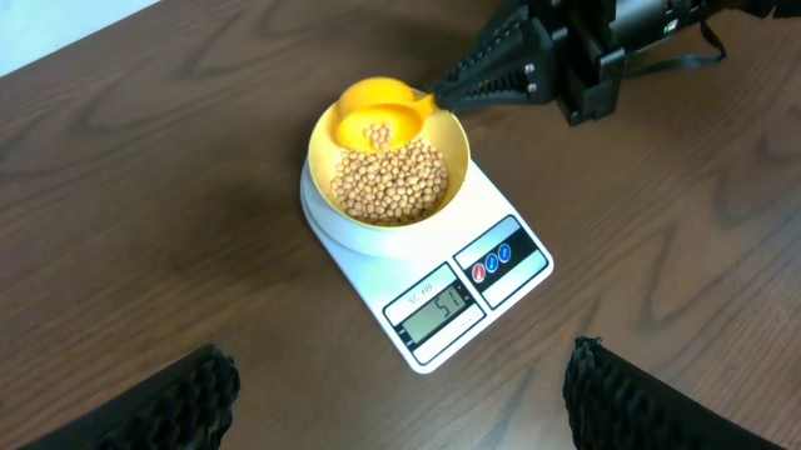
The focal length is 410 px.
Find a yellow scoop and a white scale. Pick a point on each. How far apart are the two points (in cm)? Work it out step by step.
Yellow scoop: at (379, 100), depth ≈ 27.5 cm
White scale: at (441, 274), depth ≈ 33.7 cm
Offset across the image ≈ 13.3 cm
Depth offset = 33.7 - 27.5 = 6.2 cm
Distance = √(offset across the image² + depth offset²) = √(13.3² + 6.2²) = 14.7 cm
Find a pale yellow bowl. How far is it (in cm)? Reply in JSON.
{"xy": [443, 131], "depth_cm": 32.8}
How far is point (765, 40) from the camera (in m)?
0.479
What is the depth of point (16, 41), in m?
0.388
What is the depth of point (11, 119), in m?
0.385
